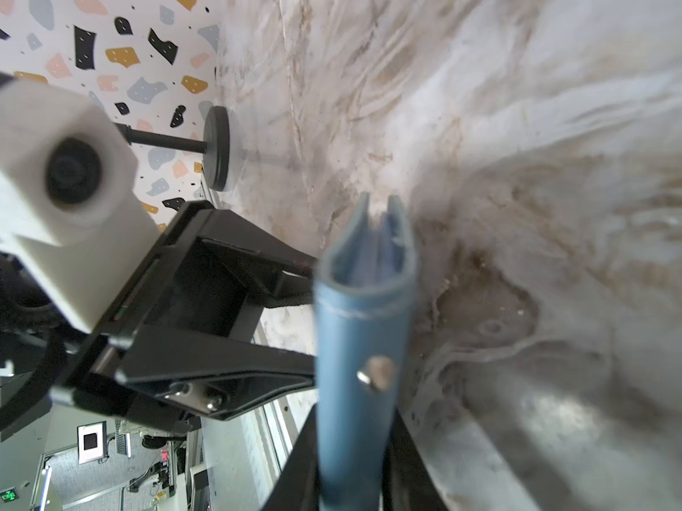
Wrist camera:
Looking through the camera, the spot at pixel [482, 96] is about 0.091m away.
Looking through the camera, the spot at pixel [52, 145] is about 0.074m away.
Looking through the camera, the spot at pixel [659, 195] is about 0.058m away.
Looking through the camera, the spot at pixel [521, 291] is about 0.081m away.
Looking through the camera, the spot at pixel [475, 186] is about 0.093m away.
Looking through the camera, the spot at pixel [671, 291] is about 0.056m away.
